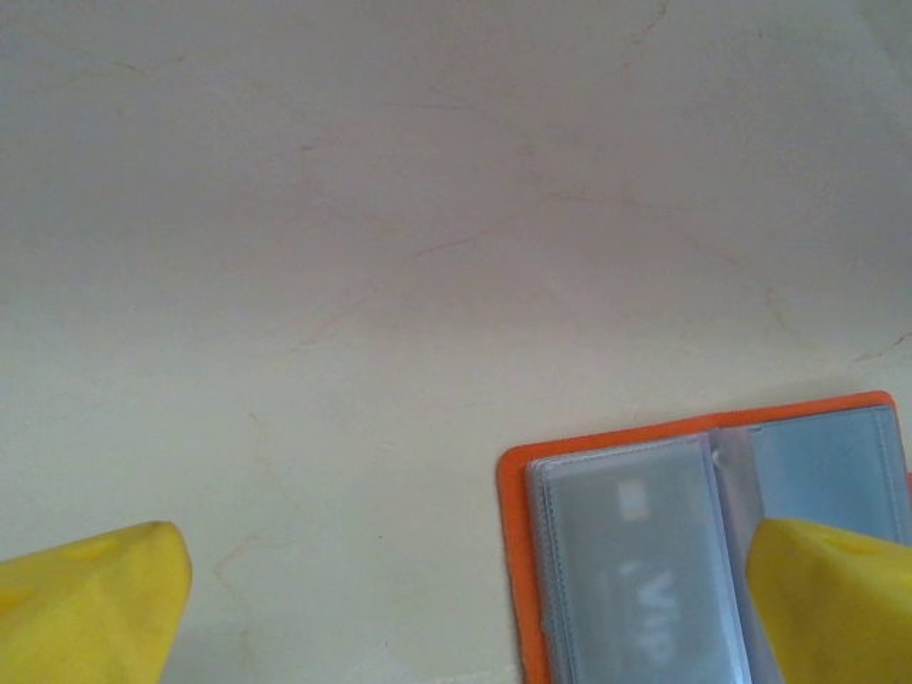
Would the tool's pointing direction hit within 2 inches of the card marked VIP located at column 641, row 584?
No.
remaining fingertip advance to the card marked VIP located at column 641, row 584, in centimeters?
4.5 centimeters.
